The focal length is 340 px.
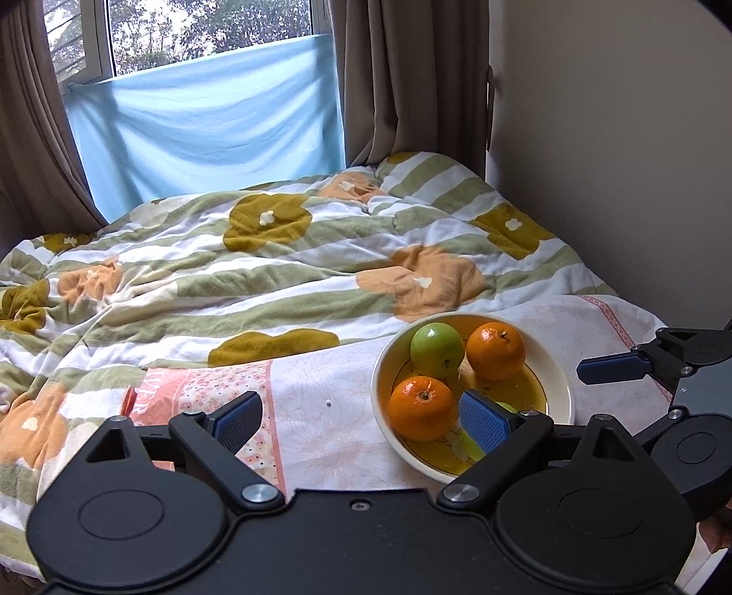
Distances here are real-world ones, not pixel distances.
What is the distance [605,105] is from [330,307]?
0.967m

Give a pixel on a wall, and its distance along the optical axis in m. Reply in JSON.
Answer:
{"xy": [618, 137], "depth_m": 0.655}

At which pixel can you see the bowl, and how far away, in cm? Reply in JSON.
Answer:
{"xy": [561, 380], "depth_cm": 29.7}

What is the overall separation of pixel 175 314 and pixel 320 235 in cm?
39.7

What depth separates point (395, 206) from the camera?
922 mm

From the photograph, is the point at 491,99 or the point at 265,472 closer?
the point at 265,472

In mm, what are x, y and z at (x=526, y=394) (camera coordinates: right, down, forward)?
(170, 79, 316)

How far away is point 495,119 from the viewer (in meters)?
1.160

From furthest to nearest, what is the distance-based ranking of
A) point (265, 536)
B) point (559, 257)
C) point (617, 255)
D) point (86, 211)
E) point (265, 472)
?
point (86, 211)
point (617, 255)
point (559, 257)
point (265, 472)
point (265, 536)

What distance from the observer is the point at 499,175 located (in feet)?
4.154

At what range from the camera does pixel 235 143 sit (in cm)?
121.6

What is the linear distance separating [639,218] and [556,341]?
685 mm

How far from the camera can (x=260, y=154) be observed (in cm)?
127.6

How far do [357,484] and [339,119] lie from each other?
1.379m

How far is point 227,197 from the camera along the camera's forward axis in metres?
0.971

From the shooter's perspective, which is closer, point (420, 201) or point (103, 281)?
point (103, 281)

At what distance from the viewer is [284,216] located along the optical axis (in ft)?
2.883

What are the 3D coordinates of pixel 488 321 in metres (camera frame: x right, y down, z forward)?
(0.141, 0.004, 0.360)

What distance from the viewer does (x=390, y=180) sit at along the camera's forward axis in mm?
1125
